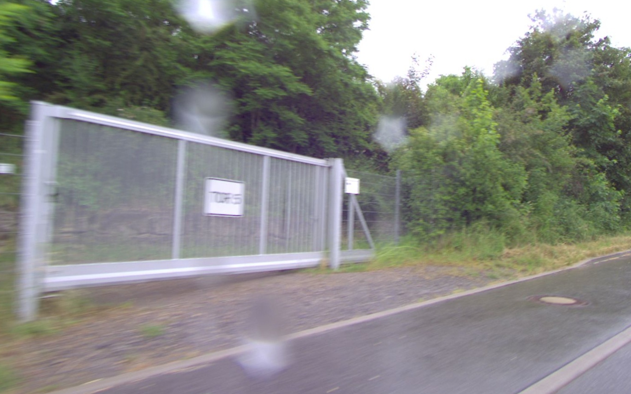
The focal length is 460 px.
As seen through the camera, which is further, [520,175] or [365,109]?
[365,109]

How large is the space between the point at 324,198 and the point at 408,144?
3.13m

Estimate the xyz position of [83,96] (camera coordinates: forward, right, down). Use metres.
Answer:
(13.07, -6.68, -2.80)

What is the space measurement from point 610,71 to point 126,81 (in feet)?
56.7

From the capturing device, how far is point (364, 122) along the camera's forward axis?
17.5 meters

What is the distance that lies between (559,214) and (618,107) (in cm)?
507

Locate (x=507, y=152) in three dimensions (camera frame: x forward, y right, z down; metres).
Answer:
(12.21, 5.15, -1.16)

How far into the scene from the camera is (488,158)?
11356 mm

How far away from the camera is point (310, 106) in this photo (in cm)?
1754

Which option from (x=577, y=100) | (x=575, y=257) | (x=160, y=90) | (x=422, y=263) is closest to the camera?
(x=422, y=263)

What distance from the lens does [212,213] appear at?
22.6 feet

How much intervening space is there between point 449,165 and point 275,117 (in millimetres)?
6646

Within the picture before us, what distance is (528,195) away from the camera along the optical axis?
1223 cm

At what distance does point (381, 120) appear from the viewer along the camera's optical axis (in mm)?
18961

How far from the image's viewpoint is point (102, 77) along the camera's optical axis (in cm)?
1355

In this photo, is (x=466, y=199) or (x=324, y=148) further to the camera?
(x=324, y=148)

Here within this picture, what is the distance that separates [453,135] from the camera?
10.8m

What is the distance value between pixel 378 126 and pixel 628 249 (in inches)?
401

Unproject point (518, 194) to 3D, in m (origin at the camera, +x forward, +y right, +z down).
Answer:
(11.21, 4.98, -0.07)

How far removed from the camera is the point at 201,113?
578 inches

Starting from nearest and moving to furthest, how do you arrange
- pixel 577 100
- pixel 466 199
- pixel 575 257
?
pixel 575 257, pixel 466 199, pixel 577 100

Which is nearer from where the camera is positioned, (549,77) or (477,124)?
(477,124)

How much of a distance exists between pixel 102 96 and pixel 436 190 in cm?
932
